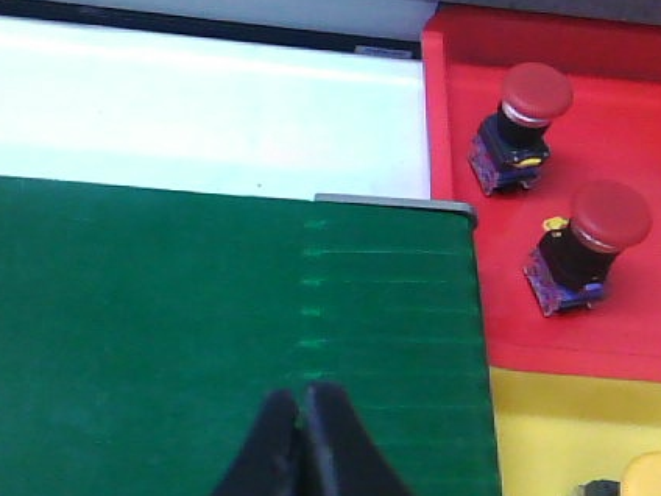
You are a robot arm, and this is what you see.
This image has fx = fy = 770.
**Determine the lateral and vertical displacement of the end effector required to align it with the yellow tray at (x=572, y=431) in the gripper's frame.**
Right by 131 millimetres, down by 153 millimetres.

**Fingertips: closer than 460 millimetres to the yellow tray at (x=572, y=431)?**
Yep.

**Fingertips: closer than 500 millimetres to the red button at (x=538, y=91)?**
Yep.

